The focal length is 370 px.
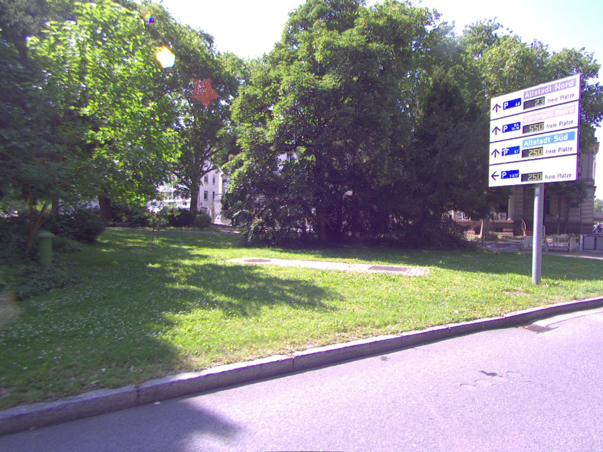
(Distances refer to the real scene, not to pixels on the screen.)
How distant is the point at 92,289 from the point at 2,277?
126 centimetres

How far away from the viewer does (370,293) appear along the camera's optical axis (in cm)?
674

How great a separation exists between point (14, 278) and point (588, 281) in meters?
12.6

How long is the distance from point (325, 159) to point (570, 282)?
36.7ft

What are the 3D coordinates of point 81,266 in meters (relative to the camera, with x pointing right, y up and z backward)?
(-4.84, -0.86, -8.26)

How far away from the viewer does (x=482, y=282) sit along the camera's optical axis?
8621 millimetres

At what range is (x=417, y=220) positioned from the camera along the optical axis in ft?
66.4

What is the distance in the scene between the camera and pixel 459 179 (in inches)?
715

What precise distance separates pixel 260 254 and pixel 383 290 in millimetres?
6630

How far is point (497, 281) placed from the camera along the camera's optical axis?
8848 millimetres

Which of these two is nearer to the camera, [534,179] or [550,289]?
[550,289]

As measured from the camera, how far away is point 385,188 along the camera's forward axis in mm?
19686

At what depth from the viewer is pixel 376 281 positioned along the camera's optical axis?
800 cm

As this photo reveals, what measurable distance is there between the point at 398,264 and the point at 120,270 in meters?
7.17

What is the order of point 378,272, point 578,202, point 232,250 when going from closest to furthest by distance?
point 378,272 → point 232,250 → point 578,202

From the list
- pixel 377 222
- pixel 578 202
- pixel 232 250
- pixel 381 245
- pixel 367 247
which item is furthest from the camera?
pixel 578 202

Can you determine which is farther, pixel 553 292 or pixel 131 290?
pixel 553 292

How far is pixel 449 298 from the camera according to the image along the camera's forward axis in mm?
6812

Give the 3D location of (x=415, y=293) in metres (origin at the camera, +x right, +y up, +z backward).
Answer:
(2.16, -1.22, -6.93)

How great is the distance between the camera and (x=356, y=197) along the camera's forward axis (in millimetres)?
21210

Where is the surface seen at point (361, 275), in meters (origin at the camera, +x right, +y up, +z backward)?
(1.39, -1.10, -8.54)

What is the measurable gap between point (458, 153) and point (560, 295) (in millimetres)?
9125

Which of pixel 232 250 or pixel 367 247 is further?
pixel 367 247
